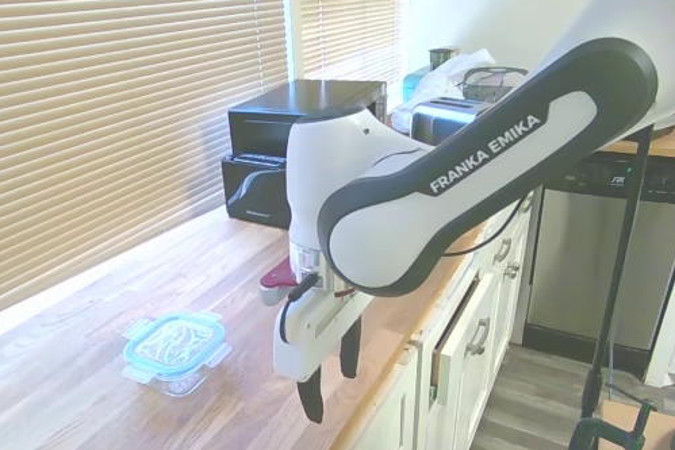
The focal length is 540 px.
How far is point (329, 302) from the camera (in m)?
0.556
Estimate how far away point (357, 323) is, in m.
0.663
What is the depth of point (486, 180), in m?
0.365
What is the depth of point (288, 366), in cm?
53.3
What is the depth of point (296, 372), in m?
0.530
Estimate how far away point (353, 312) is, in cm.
62.3
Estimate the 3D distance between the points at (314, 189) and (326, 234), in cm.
8.9
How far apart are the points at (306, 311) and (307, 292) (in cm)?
2.6
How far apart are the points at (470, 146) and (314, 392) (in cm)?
34.2
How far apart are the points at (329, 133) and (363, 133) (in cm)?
3.1
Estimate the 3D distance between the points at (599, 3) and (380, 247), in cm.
21.6
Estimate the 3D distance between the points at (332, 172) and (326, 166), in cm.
0.7
